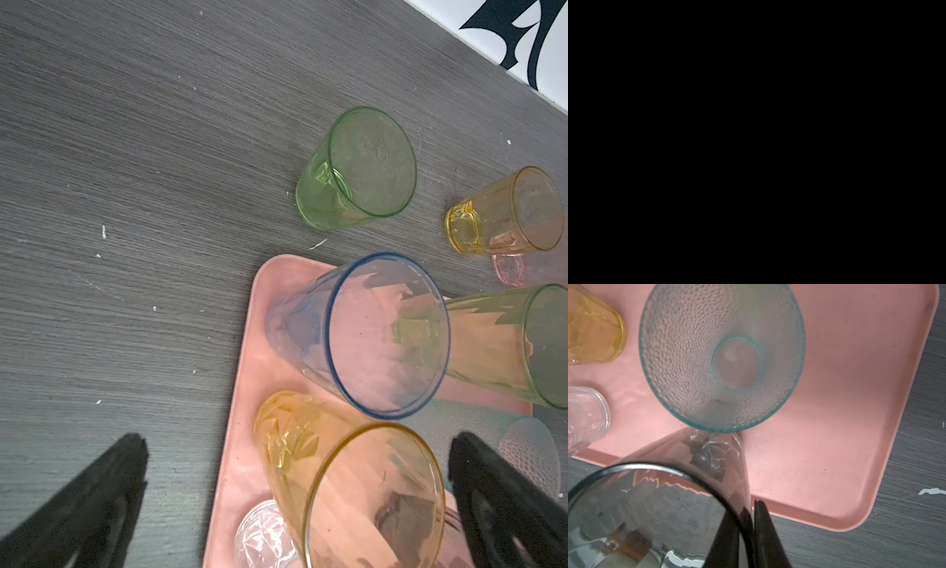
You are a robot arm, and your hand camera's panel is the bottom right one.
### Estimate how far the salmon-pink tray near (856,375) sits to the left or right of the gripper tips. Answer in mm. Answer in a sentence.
The lateral offset of the salmon-pink tray near (856,375) from the gripper fingertips is 118mm to the right.

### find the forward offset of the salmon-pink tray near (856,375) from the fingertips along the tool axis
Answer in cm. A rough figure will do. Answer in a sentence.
Moving straight along its axis, the tool tip reaches the level of the salmon-pink tray near (856,375) after 13cm.

